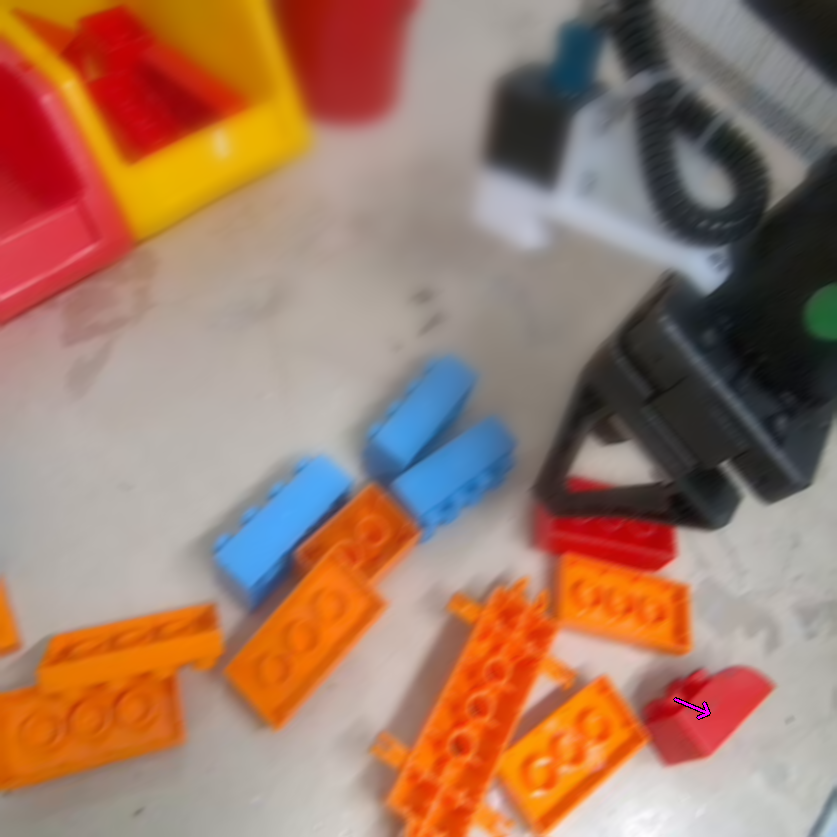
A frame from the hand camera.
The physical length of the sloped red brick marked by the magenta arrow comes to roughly 2.0 inches.
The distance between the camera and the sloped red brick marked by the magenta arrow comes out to 10.8 inches.
